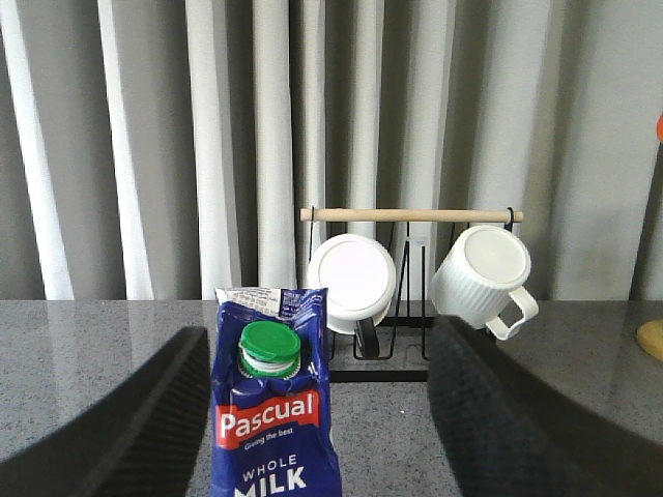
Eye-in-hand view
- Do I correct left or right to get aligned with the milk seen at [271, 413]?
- Easy: left.
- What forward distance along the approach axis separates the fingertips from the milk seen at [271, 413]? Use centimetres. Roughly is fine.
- 10 centimetres or so.
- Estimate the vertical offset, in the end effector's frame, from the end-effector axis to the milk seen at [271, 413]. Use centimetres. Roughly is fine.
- It's 10 centimetres down in the gripper's frame.
